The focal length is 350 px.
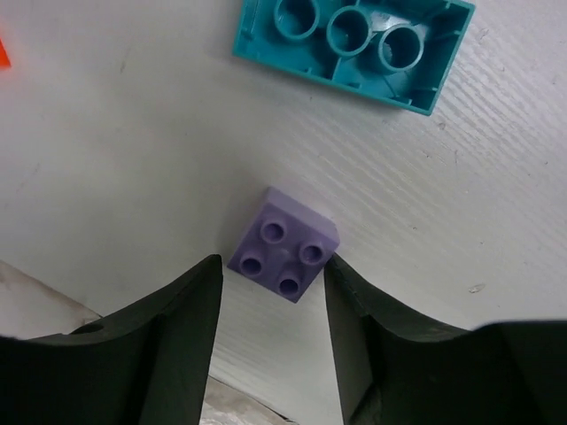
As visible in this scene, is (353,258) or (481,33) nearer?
(481,33)

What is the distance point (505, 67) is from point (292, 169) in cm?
8.3

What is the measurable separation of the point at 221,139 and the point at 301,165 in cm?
3.2

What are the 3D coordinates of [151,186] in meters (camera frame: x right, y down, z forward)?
(-0.055, -0.012, 0.142)

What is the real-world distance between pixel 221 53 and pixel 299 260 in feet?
0.261

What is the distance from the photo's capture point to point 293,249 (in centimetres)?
12.8

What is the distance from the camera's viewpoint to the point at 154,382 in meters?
0.071

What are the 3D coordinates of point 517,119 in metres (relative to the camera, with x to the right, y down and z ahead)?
(0.086, -0.035, 0.128)

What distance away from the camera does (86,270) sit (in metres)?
0.157

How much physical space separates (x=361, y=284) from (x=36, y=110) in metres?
0.136

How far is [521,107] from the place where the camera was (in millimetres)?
126

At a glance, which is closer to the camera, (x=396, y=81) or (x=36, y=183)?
(x=396, y=81)

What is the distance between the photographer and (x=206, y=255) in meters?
0.152

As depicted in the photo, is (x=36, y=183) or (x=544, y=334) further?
(x=36, y=183)

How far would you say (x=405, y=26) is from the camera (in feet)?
0.317

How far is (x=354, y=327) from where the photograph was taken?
0.265 feet

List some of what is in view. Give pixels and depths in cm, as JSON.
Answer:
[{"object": "teal brick", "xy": [354, 42], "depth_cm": 10.5}, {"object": "small lilac brick", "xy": [283, 257], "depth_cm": 12.9}]

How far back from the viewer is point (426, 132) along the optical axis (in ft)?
0.428
